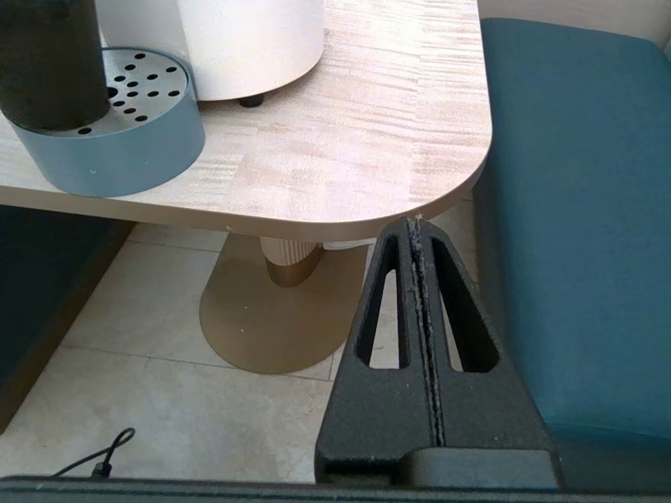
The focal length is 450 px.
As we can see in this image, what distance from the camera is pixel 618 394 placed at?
0.48 meters

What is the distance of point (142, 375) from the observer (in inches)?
37.30

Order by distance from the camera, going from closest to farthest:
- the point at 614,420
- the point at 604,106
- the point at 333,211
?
1. the point at 333,211
2. the point at 614,420
3. the point at 604,106

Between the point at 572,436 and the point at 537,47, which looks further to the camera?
the point at 537,47

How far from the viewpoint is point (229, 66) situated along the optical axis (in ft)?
1.18

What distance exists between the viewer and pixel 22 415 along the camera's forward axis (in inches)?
35.59

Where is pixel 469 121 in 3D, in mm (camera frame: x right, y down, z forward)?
(109, -106, 358)

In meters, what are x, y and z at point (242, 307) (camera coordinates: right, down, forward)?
(-0.211, 0.127, 1.042)

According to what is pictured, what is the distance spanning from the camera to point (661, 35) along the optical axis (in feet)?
4.06

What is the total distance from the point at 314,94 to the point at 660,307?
19.98 inches

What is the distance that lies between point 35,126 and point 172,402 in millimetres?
738

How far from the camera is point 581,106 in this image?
2.801ft

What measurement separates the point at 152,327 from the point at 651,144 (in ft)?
3.52

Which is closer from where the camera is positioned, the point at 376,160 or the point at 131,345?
the point at 376,160

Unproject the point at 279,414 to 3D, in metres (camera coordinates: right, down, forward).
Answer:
(-0.108, 0.318, 0.882)

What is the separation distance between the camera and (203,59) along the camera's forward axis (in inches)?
13.86

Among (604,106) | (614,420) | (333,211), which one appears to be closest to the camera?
(333,211)

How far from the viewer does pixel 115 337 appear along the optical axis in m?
1.01

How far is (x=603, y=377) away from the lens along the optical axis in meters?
0.49

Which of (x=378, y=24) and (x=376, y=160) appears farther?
(x=378, y=24)

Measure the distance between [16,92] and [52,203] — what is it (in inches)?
3.05

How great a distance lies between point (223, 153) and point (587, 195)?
58.8cm

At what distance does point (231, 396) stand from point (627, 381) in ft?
2.30
